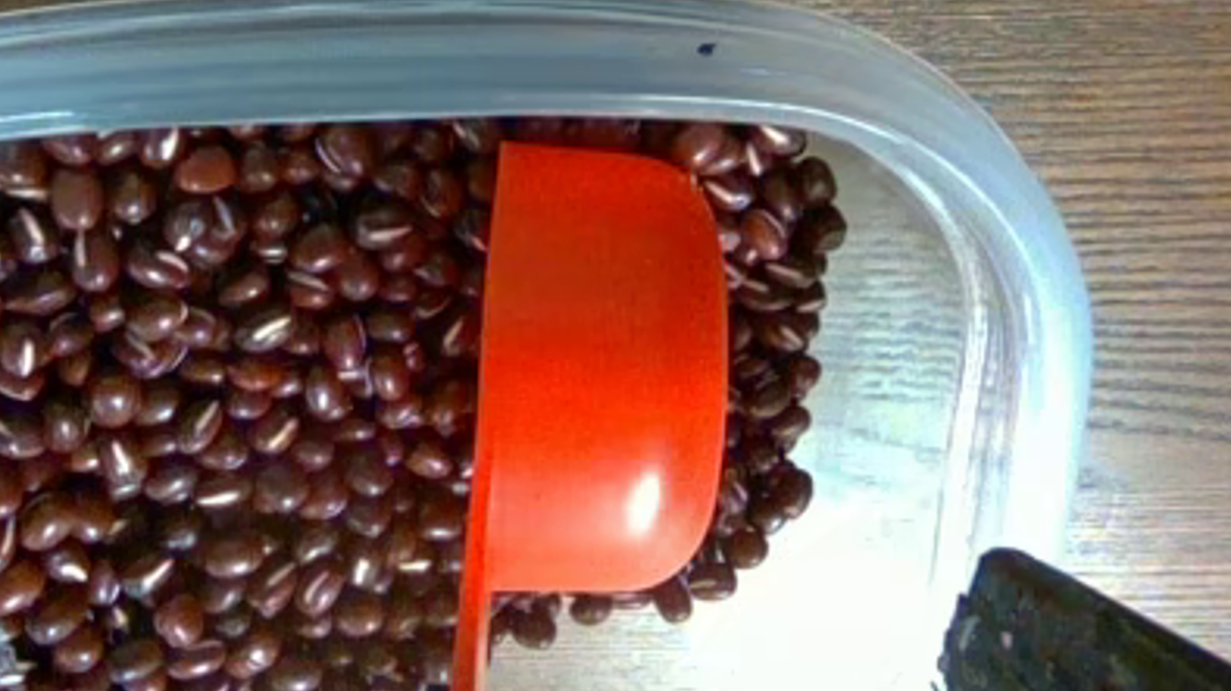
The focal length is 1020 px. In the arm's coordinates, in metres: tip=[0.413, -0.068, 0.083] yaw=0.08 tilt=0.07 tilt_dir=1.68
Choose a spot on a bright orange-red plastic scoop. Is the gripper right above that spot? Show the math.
Bright orange-red plastic scoop: pixel (604, 273)
Spot straight below the gripper: (481, 476)
Offset right in the picture ≈ 0.014 m
Offset up in the picture ≈ 0.021 m
Picture right, in the arm's axes = (cos(yaw), sin(yaw)) = (cos(0.08), sin(0.08)) = (0.997, 0.080)
Picture up, in the arm's axes = (-sin(yaw), cos(yaw)) = (-0.080, 0.997)
Move = offset right · picture right + offset up · picture up = 0.014 · (0.997, 0.080) + 0.021 · (-0.080, 0.997) = (0.012, 0.022) m
New position = tip + move = (0.413, -0.068) + (0.012, 0.022) = (0.425, -0.046) m
Distance to move = √(0.012² + 0.022²) = 0.025 m
Lined up (within 0.02 m)? 0.025 ≥ 0.02, so no
